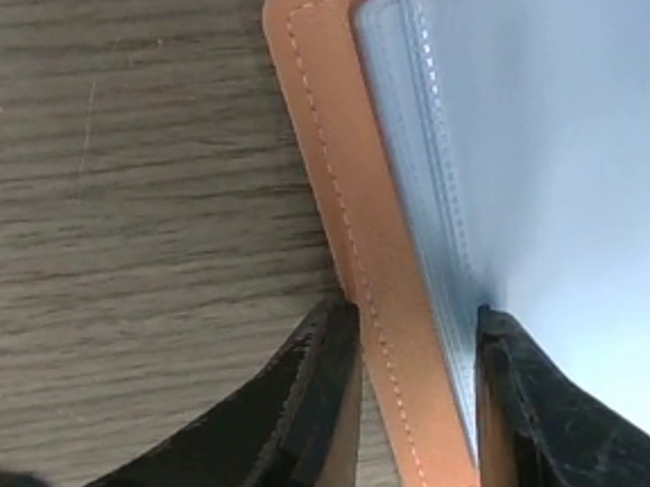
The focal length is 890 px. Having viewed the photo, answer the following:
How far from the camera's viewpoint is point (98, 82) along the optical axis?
0.14 meters

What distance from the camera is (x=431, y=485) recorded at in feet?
0.55

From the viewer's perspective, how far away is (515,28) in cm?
13.0

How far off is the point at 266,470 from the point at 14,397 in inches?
3.48

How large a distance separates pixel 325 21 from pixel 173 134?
29 mm

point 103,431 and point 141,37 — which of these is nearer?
point 141,37

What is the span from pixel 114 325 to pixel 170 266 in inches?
0.56

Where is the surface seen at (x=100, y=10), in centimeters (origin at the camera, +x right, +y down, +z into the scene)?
(-3.2, -3.3, 13.1)

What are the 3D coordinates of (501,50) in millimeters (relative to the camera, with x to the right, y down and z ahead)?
(27, -29, 131)

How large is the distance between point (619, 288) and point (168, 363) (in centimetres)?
7.8

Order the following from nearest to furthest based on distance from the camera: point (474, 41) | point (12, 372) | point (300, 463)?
1. point (300, 463)
2. point (474, 41)
3. point (12, 372)

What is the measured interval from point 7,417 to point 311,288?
56mm

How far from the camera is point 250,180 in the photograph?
5.64 inches

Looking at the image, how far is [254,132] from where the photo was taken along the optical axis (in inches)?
5.50

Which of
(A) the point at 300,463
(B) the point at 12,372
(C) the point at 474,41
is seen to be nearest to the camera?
(A) the point at 300,463

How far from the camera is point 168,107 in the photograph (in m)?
0.14

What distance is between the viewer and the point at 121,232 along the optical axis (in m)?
0.14

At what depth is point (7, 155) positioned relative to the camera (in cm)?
13.9

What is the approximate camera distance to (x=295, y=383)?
10.7 cm

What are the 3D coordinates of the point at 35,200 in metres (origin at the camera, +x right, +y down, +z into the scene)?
(-0.044, -0.007, 0.142)

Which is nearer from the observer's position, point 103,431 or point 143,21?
point 143,21

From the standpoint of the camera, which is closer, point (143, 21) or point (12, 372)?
point (143, 21)
